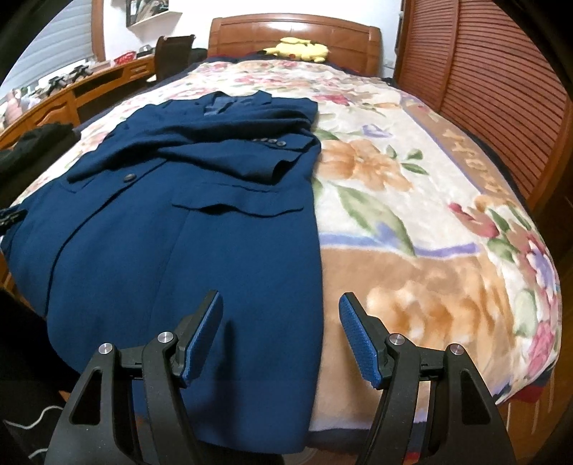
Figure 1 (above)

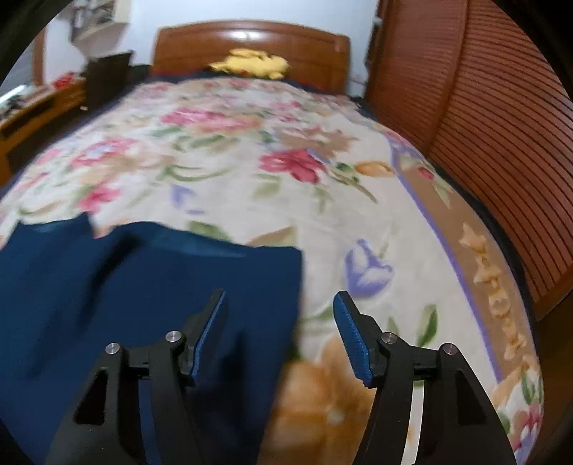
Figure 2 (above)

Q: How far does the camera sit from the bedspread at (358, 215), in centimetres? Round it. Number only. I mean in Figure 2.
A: 33
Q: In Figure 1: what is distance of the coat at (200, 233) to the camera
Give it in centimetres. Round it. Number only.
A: 17
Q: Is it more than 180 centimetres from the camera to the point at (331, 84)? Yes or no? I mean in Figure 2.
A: No
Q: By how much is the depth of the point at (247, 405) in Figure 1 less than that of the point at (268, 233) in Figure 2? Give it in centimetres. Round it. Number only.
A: 19
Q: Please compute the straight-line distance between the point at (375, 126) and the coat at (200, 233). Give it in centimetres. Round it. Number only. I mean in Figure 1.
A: 46
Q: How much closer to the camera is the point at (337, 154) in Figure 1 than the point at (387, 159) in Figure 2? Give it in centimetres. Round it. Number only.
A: 13
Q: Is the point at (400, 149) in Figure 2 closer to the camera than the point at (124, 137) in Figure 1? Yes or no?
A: No
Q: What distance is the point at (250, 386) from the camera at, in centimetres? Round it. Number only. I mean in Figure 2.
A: 14
